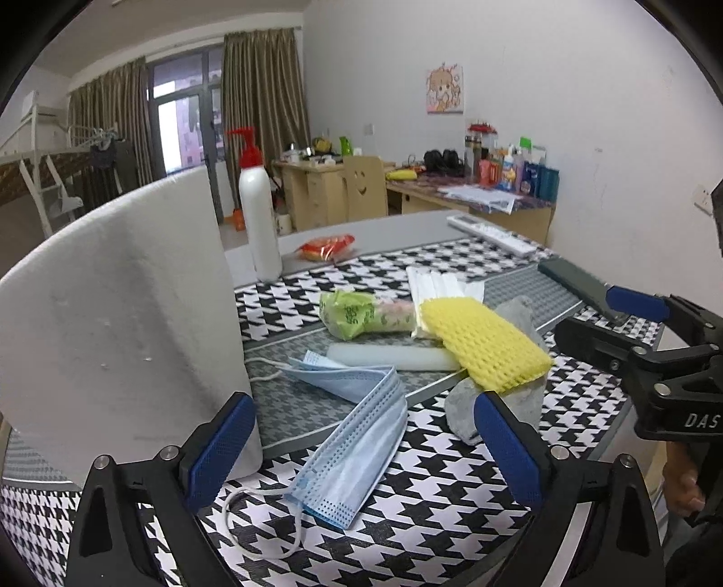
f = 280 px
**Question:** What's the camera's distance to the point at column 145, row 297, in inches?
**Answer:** About 2.7 inches.

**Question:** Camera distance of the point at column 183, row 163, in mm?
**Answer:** About 2693 millimeters.

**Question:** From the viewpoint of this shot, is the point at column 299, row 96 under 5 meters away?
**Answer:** Yes.

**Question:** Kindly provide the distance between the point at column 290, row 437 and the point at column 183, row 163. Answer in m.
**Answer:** About 4.009 meters.

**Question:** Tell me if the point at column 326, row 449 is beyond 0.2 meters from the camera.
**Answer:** No.

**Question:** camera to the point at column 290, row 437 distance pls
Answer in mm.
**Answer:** About 170 millimeters.

